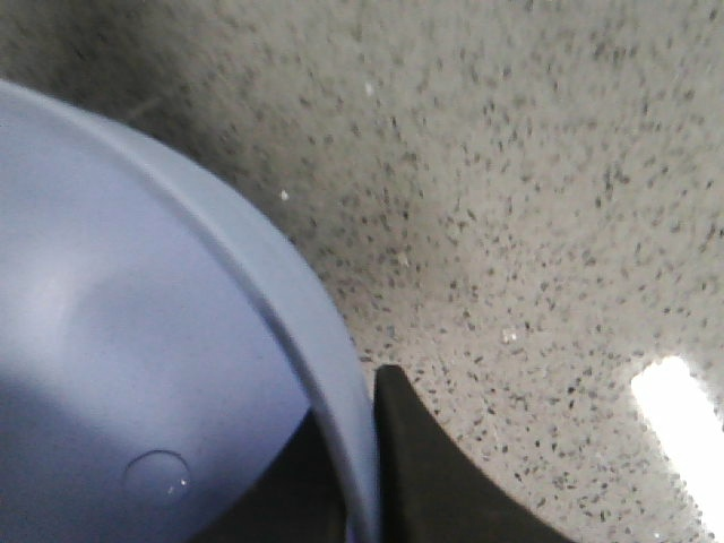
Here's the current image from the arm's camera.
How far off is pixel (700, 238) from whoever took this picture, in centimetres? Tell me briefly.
Its depth is about 16.7 cm.
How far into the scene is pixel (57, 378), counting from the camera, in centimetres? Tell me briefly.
About 15.9 cm from the camera.
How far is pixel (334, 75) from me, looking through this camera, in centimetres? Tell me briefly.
The camera is 17.6 cm from pixel (334, 75).
